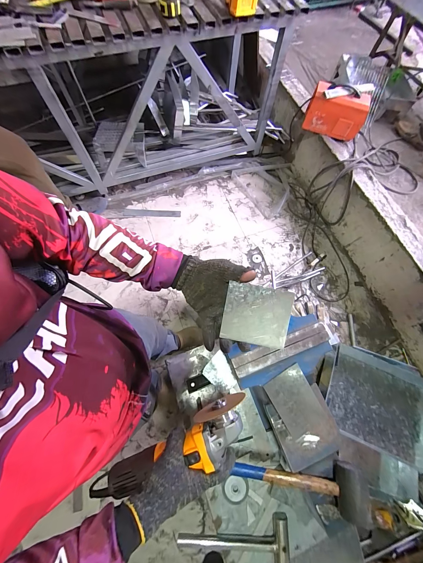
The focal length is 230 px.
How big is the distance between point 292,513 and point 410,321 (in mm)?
1112

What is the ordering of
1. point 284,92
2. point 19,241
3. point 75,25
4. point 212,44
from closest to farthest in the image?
point 19,241
point 75,25
point 212,44
point 284,92

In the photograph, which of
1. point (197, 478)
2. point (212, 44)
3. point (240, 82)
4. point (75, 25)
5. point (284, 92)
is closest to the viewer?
point (197, 478)

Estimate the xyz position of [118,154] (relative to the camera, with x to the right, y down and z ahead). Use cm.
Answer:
(-57.0, -78.1, 137.5)

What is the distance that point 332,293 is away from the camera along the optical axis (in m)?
1.442

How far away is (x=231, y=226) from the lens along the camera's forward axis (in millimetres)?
1580

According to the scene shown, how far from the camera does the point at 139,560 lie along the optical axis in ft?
3.254

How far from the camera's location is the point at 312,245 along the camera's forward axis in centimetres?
157.4

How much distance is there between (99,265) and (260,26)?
130.7 cm

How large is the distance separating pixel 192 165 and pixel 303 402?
160.0 cm

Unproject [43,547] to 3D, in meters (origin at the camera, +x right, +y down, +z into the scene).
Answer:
(-0.216, 0.341, 0.300)

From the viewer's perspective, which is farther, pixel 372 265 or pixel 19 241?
pixel 372 265

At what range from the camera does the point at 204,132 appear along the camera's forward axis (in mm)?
1579

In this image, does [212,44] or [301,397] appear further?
[212,44]

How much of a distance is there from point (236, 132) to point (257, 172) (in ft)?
1.023

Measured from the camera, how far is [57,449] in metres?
0.248

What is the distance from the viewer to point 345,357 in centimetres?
72.8

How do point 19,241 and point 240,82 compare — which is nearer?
point 19,241

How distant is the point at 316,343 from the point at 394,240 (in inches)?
39.33

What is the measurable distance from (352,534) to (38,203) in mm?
1710

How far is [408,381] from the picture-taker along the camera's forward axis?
0.710 meters

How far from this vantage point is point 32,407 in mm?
218

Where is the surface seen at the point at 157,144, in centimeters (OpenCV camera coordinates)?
(-38.6, -99.1, 160.7)
